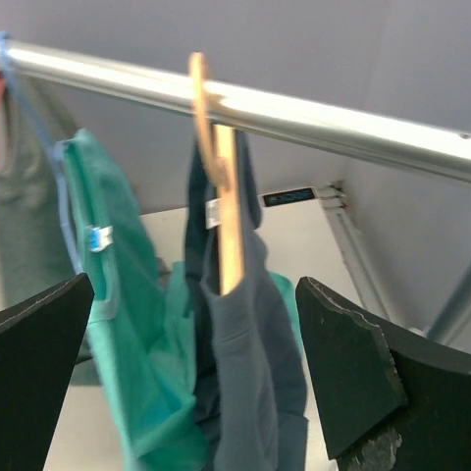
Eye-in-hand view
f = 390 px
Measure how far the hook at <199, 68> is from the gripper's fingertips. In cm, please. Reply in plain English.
It measures 10.2 cm.
